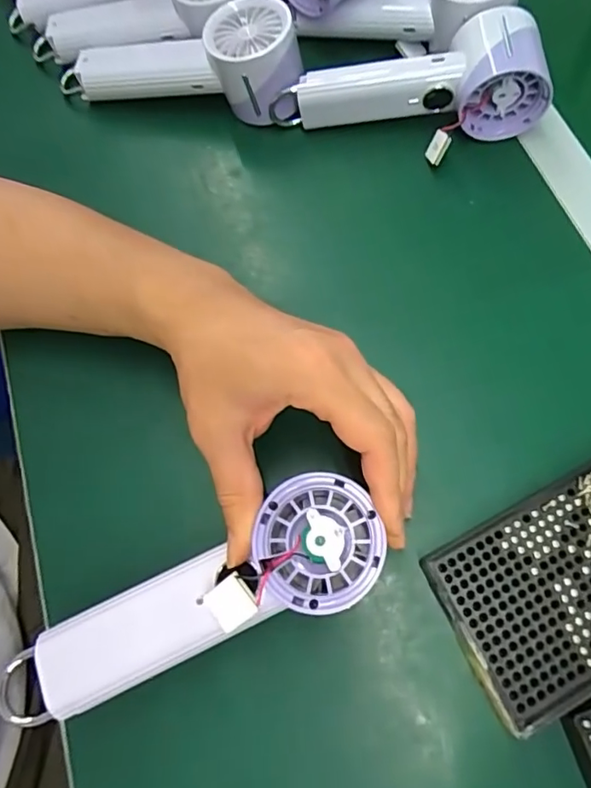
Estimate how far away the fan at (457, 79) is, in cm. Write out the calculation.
Endpoints: (276, 124), (540, 31)
True span ≈ 20.0 cm
Apparent span = √((540 - 276)² + (124 - 31)²) = 280 px
Focal length ≈ 540 px
Depth = focal length · true span / apparent span = 540 · 20.0 / 280 = 38.6 cm
